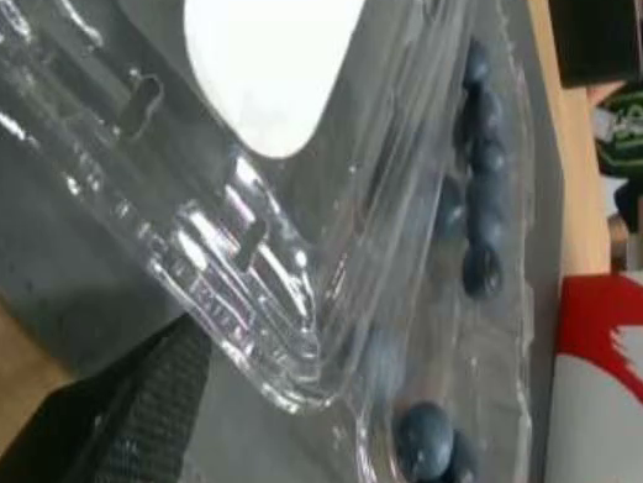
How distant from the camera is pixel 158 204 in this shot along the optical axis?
129mm

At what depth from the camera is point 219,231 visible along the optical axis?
0.143m

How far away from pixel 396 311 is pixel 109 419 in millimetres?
136

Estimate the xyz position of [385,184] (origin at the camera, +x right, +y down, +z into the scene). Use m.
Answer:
(0.023, -0.015, 0.210)

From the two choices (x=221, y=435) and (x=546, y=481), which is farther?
(x=546, y=481)

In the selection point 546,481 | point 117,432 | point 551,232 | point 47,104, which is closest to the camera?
point 117,432

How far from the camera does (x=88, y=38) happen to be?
117 millimetres

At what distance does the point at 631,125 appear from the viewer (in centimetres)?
183.9

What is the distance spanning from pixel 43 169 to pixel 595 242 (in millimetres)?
734

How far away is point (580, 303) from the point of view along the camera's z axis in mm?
467

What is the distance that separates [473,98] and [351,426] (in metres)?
0.137

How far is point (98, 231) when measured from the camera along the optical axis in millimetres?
117

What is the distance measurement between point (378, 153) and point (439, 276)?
0.056 meters

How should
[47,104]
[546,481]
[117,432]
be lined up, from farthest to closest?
1. [546,481]
2. [47,104]
3. [117,432]

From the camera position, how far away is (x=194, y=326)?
4.50 inches

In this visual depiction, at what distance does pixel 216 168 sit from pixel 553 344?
377mm

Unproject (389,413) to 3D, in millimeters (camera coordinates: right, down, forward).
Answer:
(24, 44, 206)

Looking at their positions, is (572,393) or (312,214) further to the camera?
(572,393)

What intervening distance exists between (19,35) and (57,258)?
0.092 ft

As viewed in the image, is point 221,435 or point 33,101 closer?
point 33,101

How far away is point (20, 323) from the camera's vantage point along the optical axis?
0.105 metres

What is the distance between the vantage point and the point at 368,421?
195mm

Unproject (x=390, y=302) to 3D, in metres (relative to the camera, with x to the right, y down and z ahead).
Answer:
(0.024, 0.016, 0.209)
